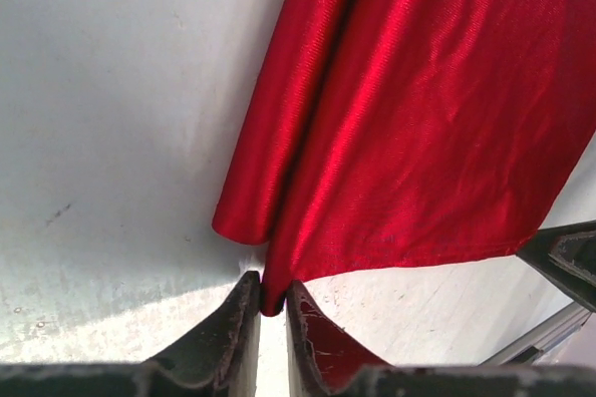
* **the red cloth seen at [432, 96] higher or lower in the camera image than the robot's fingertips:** higher
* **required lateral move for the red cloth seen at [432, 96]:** right
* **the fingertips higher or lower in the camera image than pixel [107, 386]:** higher
